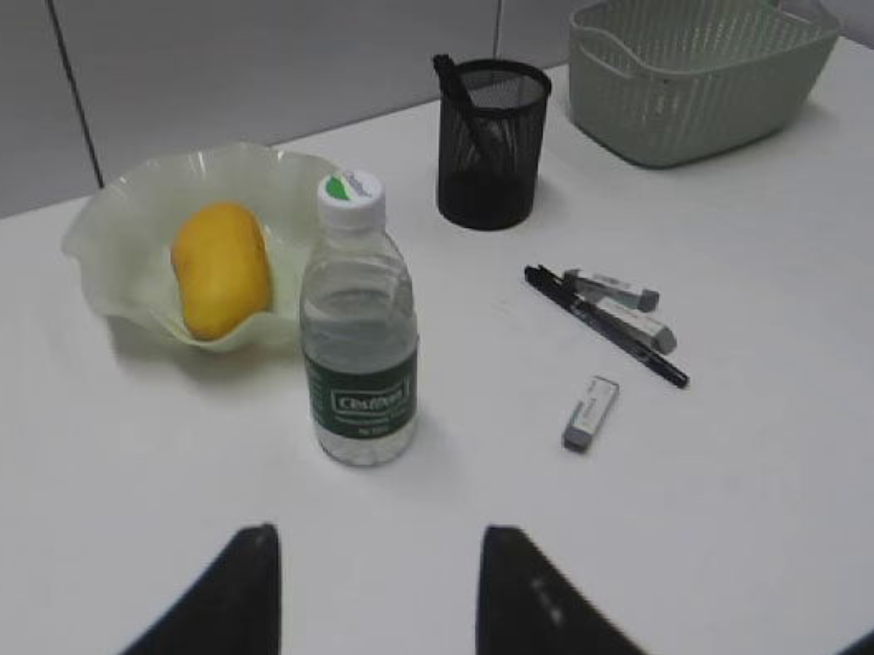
### To separate the mango from the eraser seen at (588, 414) by inserting the gripper between them, on which side of the mango does it enter in the image, right or left?
Right

### If arms enter from the left and right edges of the photo and the nearer arm always does the grasp, should the left arm take the mango?
Yes

### If you scanned the image starting at its left edge, which would you reach last, the bottle seen at (356, 298) or the eraser?
The eraser

